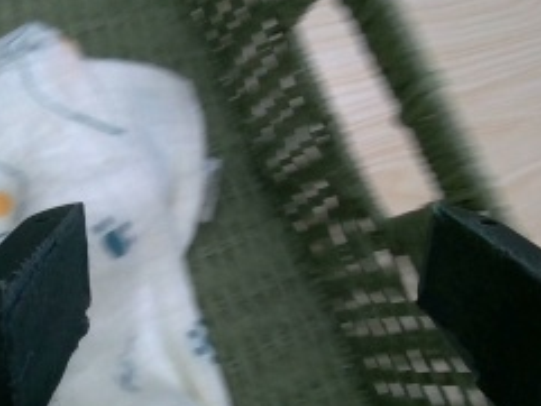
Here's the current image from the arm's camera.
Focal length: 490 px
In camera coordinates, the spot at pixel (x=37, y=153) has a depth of 170 millimetres.
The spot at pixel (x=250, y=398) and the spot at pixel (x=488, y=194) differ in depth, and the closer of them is the spot at pixel (x=488, y=194).
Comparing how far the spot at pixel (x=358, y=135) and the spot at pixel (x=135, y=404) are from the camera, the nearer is the spot at pixel (x=135, y=404).
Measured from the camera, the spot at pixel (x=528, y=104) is 357 millimetres away.
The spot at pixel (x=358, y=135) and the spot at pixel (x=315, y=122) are 94 millimetres apart.
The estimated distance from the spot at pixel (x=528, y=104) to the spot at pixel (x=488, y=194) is 251 millimetres.
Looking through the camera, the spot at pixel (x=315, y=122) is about 200 millimetres away.
